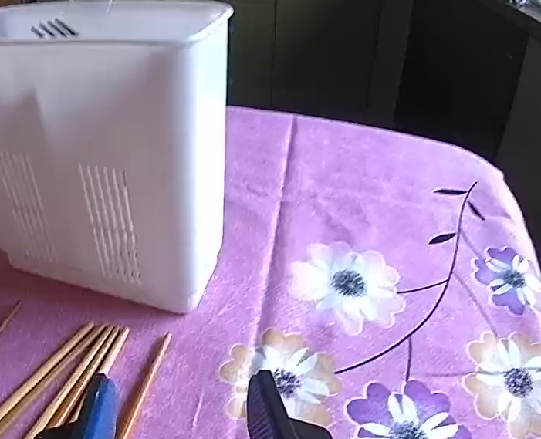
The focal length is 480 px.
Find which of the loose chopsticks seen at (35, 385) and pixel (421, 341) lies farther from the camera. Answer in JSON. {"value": "pixel (421, 341)"}
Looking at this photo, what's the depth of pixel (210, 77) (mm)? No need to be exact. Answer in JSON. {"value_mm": 190}
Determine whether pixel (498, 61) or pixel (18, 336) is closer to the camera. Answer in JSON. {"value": "pixel (18, 336)"}
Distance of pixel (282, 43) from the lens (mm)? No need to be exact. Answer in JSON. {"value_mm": 1752}
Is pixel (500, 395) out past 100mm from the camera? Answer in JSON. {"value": true}
